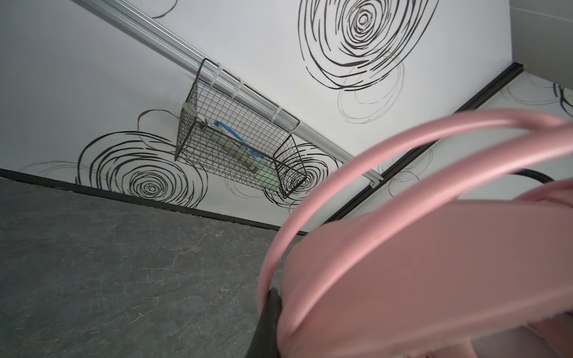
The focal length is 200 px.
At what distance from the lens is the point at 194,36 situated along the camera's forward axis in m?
0.386

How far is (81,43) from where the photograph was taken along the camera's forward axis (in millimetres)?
358

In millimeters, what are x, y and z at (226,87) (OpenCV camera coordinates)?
(-124, -189, 426)

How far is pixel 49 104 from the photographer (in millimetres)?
405

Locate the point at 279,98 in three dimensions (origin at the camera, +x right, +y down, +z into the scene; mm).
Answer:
(-12, -201, 513)

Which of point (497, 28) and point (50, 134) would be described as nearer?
point (50, 134)

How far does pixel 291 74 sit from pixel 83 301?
618mm

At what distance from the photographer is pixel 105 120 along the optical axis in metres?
0.453

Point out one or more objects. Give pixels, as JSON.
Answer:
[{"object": "headband", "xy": [403, 248]}]

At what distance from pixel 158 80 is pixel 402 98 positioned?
26.10 inches

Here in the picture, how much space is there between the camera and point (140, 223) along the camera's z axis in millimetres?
537

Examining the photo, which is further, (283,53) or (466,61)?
(466,61)

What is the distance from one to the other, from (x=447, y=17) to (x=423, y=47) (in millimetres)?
66

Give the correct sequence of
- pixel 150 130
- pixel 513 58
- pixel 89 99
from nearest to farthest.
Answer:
pixel 89 99 < pixel 150 130 < pixel 513 58

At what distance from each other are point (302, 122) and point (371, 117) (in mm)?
250

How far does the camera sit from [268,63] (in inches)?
17.73

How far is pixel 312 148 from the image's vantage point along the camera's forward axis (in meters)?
0.671

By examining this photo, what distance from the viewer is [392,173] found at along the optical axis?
0.842m
